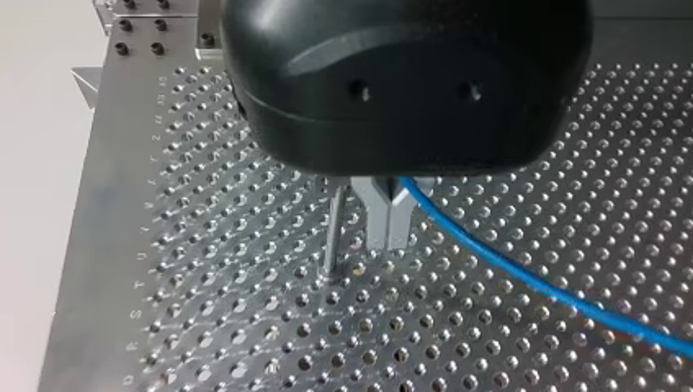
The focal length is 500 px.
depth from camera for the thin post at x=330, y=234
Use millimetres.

289 millimetres

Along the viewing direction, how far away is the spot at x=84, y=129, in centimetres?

40.1 centimetres

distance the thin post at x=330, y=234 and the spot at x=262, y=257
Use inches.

2.8 inches

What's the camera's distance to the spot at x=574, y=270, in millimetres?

355 millimetres

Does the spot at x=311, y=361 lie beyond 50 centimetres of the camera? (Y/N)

N

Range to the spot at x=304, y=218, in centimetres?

35.6 centimetres

